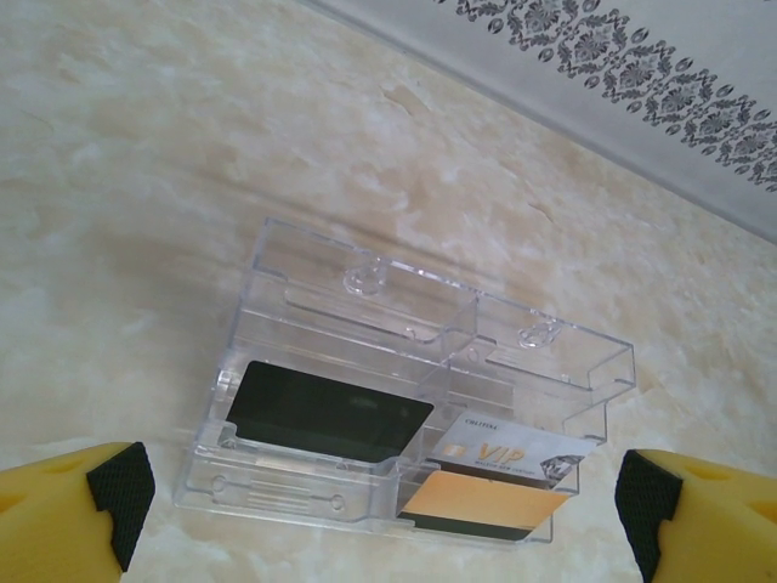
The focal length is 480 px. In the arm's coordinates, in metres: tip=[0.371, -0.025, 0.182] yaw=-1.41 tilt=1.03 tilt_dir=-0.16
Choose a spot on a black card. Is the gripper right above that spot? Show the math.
Black card: pixel (287, 407)
Going straight down, the gripper lands at: (222, 515)
Offset right in the picture: about 0.012 m
Offset up in the picture: about 0.041 m
Picture right, in the arm's axes = (cos(yaw), sin(yaw)) = (cos(-1.41), sin(-1.41)) = (0.160, -0.987)
Picture up, in the arm's axes = (-sin(yaw), cos(yaw)) = (0.987, 0.160)
Move = offset right * picture right + offset up * picture up = 0.012 * (0.160, -0.987) + 0.041 * (0.987, 0.160) = (0.042, -0.005) m
New position = tip + move = (0.371, -0.025) + (0.042, -0.005) = (0.413, -0.030) m
Distance to move = sqrt(0.042^2 + (-0.005)^2) = 0.042 m
Lined up (within 0.02 m)? 0.042 >= 0.02, so no
